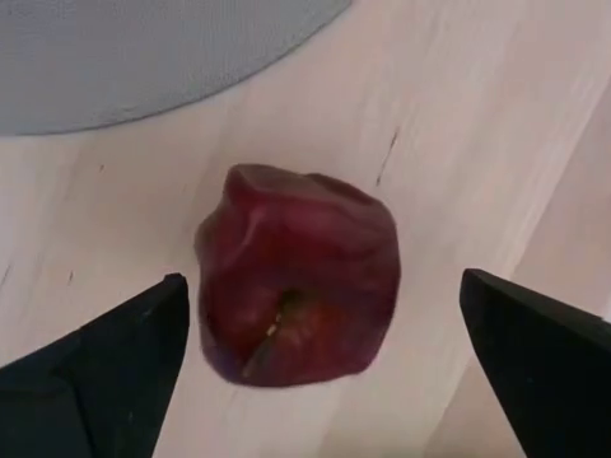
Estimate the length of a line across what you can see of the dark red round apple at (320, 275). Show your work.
Physical size ≈ 5.4 cm
Opposite edges: (201, 275), (399, 275)
Apparent size = 399 - 201 = 198 px
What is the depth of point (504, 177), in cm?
17.4
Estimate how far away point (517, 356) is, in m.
0.08
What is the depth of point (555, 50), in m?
0.17
